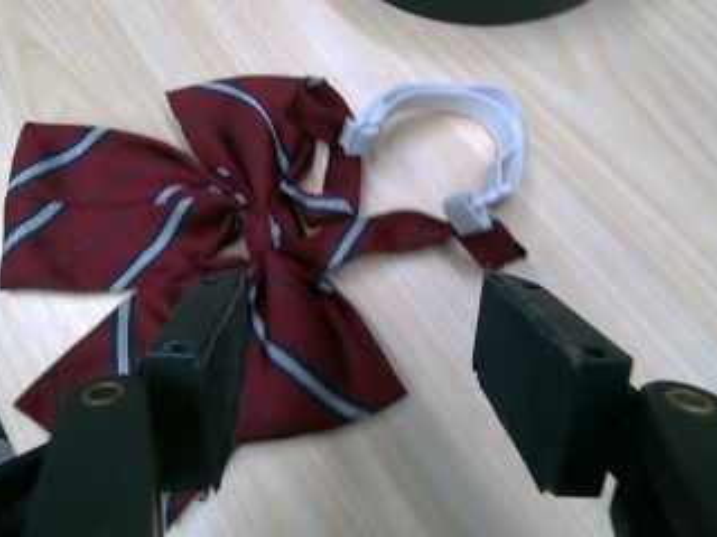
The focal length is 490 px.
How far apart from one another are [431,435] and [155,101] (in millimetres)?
158

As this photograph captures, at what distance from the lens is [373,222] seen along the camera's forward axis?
16.6cm

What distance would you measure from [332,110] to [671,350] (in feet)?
0.453

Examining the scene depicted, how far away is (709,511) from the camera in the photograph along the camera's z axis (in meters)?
0.051

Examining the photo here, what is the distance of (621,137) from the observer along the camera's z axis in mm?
190

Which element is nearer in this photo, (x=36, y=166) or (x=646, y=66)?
(x=36, y=166)

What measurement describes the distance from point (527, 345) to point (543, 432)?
0.046 feet

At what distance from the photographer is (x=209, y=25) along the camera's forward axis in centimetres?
19.3

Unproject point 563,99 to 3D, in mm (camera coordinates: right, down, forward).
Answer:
(77, -64, 192)

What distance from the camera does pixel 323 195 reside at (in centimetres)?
16.6

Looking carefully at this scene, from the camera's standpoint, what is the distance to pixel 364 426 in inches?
6.22

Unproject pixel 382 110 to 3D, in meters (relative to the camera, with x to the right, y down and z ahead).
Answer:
(0.007, -0.053, 0.165)

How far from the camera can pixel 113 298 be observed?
6.38 inches

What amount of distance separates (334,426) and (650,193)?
14.0 centimetres

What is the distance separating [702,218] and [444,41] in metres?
0.114

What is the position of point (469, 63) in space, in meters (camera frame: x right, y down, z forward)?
(0.043, -0.080, 0.194)

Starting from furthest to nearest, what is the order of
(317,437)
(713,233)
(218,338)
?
(713,233)
(317,437)
(218,338)

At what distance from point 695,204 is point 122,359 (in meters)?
0.207

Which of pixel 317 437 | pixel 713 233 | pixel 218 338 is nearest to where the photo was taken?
pixel 218 338

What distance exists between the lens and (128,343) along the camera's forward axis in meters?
0.154

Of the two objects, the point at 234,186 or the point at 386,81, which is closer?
the point at 234,186

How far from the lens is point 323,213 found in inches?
6.41
